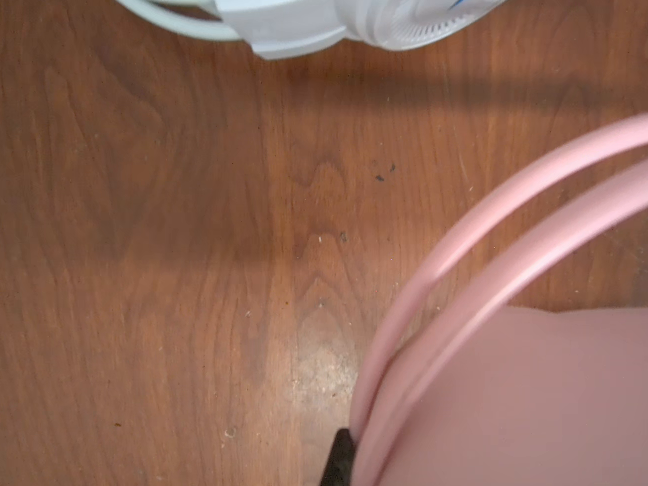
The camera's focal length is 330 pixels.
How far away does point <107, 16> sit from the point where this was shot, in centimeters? Approx. 16.4 centimeters
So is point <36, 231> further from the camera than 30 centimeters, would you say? No
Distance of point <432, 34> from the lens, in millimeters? Approx. 139 millimeters
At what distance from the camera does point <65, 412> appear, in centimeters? Approx. 18.6 centimeters
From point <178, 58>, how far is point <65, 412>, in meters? Approx. 0.174 meters
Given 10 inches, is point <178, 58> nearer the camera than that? Yes
